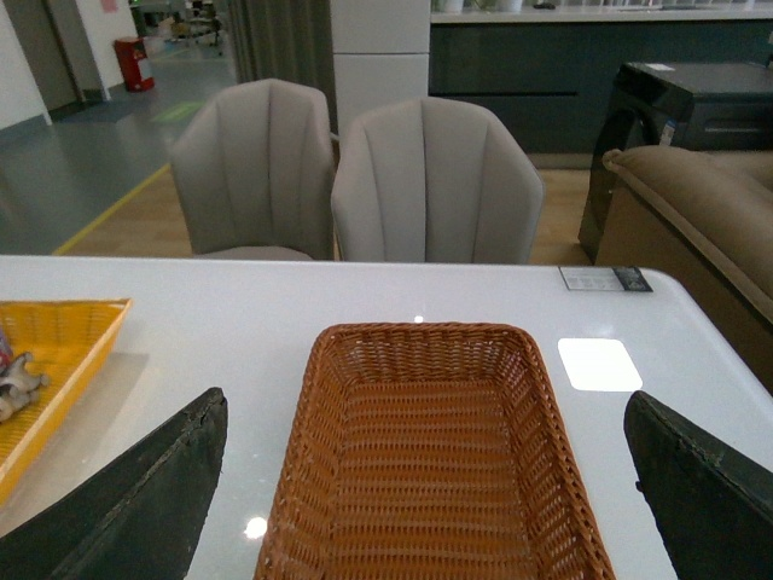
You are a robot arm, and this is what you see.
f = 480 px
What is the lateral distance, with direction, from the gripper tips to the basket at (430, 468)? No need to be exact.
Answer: 3 cm right
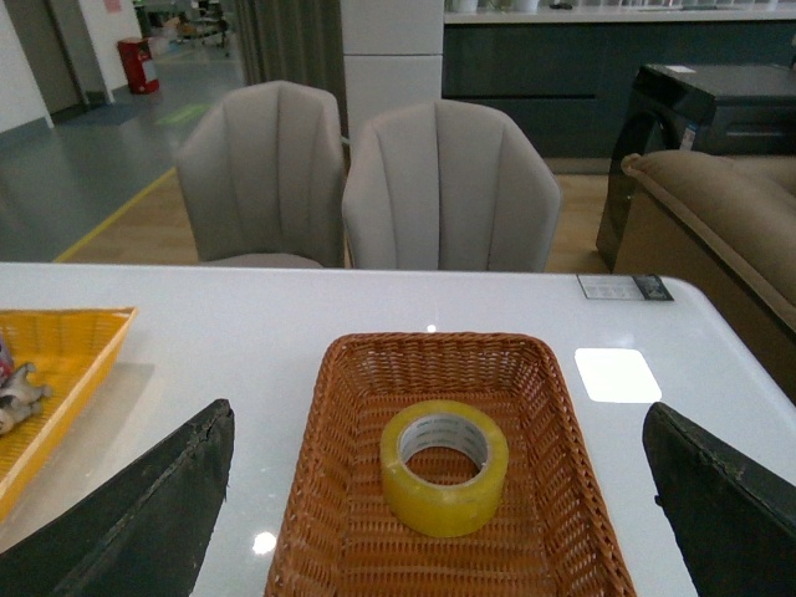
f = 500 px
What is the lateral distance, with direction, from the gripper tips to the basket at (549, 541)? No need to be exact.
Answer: 12 cm right
